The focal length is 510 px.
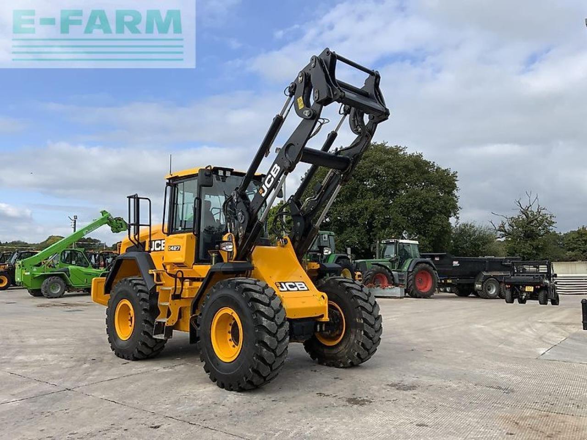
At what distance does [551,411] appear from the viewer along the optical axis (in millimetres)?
5215

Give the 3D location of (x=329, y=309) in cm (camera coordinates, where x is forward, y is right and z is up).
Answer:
(721, 52, -127)

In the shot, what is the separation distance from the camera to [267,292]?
231 inches

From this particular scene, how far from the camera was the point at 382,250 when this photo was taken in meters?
24.1

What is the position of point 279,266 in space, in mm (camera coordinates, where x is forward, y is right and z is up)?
(6980, -185, -631)

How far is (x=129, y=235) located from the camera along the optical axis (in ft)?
27.7

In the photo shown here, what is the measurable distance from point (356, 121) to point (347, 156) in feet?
1.62

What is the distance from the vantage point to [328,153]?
6.84 meters

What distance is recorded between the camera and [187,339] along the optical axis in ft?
31.6

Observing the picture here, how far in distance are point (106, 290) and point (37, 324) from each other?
447 cm

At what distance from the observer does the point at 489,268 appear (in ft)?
77.2

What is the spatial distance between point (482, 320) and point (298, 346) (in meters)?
6.48

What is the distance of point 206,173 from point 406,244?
17799 mm

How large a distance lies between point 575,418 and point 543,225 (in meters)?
40.8

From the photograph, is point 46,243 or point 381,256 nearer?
point 381,256

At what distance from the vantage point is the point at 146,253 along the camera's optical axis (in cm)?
815

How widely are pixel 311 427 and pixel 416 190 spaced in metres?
33.4

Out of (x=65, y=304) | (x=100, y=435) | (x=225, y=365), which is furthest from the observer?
(x=65, y=304)

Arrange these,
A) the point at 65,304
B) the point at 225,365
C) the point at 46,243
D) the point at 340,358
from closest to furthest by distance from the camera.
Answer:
1. the point at 225,365
2. the point at 340,358
3. the point at 65,304
4. the point at 46,243

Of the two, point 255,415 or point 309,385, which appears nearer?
point 255,415

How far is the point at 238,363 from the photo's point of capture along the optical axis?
19.0 feet

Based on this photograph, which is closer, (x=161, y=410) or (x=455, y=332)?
(x=161, y=410)

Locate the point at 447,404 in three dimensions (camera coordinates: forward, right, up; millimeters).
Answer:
(5438, 1645, -1968)
